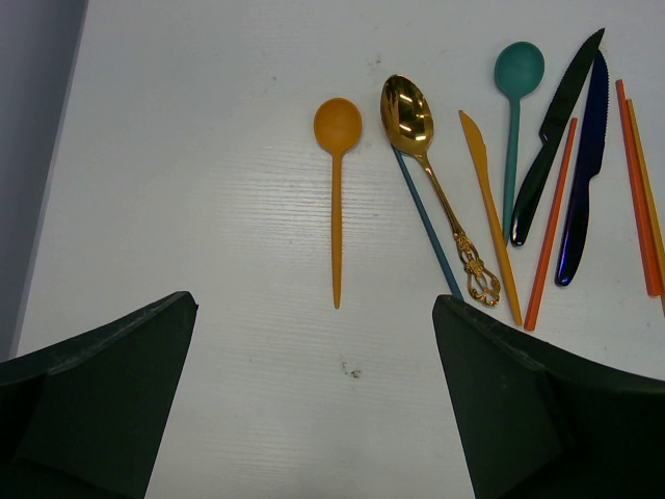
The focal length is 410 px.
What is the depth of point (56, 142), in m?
0.376
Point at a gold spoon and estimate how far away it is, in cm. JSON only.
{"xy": [407, 109], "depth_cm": 33.0}
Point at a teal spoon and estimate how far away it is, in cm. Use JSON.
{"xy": [519, 71], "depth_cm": 34.3}
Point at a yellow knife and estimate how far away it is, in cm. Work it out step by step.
Position in the image: (489, 197)
Endpoints: (469, 117), (522, 322)
Apparent size = √((522 - 469)² + (322 - 117)²) = 212 px
Real size ≈ 17.9 cm
Depth = focal length × real size / apparent size = 410 × 17.9 / 212 = 34.6 cm
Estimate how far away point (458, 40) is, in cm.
36.4
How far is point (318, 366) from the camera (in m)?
0.325
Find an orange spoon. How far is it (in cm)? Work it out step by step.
Position in the image: (336, 125)
Endpoints: (338, 98), (338, 308)
Apparent size = 308 - 98 = 210 px
Real size ≈ 17.6 cm
Depth = focal length × real size / apparent size = 410 × 17.6 / 210 = 34.4 cm
